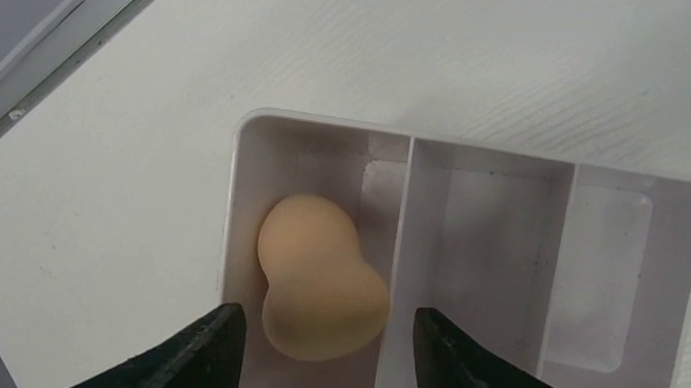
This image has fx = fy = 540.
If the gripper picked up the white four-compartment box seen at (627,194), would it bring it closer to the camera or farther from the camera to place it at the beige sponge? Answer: closer
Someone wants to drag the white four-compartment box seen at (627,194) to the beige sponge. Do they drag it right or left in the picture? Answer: left
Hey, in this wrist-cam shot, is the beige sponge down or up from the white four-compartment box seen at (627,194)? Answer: down
